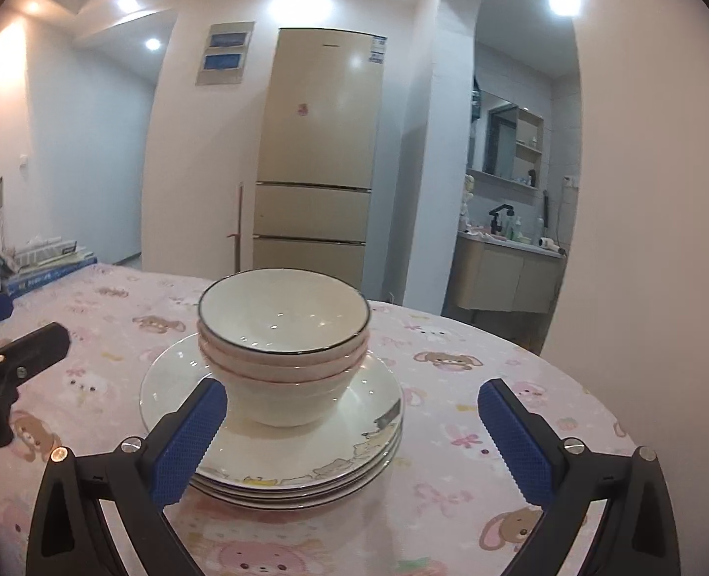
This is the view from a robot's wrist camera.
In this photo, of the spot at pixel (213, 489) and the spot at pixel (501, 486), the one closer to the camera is the spot at pixel (213, 489).
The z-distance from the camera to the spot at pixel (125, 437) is 17.3 cm.
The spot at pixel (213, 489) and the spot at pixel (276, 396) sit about 6.8 cm from each other.
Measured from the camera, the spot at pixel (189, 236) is 170.1 cm away.
